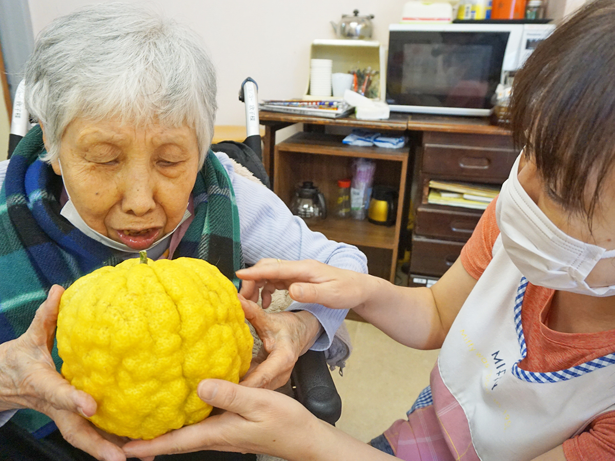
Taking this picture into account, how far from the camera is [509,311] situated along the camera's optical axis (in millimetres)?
959

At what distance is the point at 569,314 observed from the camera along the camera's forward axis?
85 centimetres

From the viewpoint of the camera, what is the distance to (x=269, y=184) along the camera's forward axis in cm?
141

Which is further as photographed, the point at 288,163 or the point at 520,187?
the point at 288,163

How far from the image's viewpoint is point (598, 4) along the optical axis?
0.61m

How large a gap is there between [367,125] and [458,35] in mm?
666

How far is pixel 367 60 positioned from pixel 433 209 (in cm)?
106

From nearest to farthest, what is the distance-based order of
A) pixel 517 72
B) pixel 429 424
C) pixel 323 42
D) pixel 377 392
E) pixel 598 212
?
1. pixel 598 212
2. pixel 517 72
3. pixel 429 424
4. pixel 377 392
5. pixel 323 42

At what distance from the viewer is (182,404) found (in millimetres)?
620

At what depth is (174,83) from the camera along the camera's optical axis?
0.81 meters

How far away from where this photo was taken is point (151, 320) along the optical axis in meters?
0.58

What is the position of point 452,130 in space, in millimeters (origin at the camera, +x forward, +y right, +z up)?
(2125, 735, 504)

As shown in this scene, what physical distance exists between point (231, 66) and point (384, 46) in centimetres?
103

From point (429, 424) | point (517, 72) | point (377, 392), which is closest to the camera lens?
point (517, 72)

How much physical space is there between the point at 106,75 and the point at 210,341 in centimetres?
52

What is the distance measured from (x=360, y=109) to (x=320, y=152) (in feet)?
1.04

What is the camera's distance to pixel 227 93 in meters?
2.94

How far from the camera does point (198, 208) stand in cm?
107

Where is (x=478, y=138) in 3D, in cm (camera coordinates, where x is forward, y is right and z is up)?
(214, 87, 47)

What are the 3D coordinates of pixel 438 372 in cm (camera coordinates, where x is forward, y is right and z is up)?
(111, 35, -37)

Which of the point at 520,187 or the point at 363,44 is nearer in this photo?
the point at 520,187

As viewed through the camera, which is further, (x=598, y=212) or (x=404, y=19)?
(x=404, y=19)

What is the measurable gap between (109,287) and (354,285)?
543 mm
